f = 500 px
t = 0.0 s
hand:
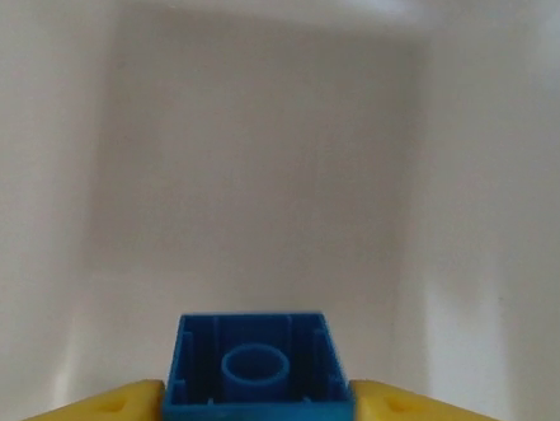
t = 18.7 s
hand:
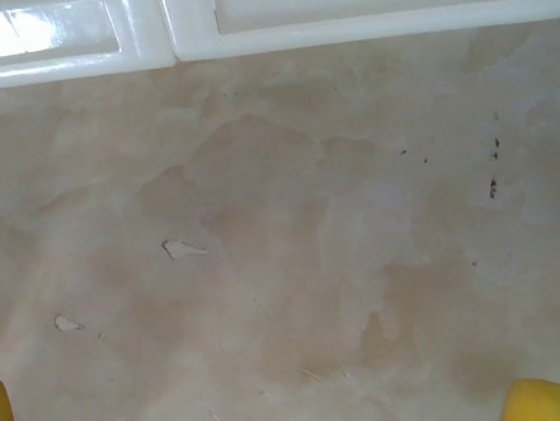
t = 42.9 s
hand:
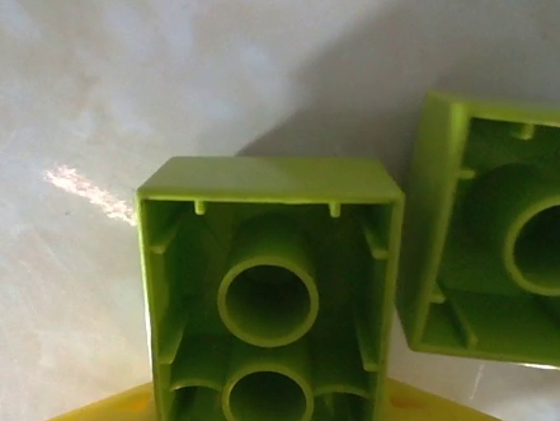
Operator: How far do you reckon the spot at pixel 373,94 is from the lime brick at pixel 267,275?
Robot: 0.033 m.
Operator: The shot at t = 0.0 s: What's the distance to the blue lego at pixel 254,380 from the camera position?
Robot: 0.097 m.
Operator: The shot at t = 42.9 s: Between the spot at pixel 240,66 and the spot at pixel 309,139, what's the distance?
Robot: 0.015 m.
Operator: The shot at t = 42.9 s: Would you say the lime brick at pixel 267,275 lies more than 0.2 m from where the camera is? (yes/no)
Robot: No.
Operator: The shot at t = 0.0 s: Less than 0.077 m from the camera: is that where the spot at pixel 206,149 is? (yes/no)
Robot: No.
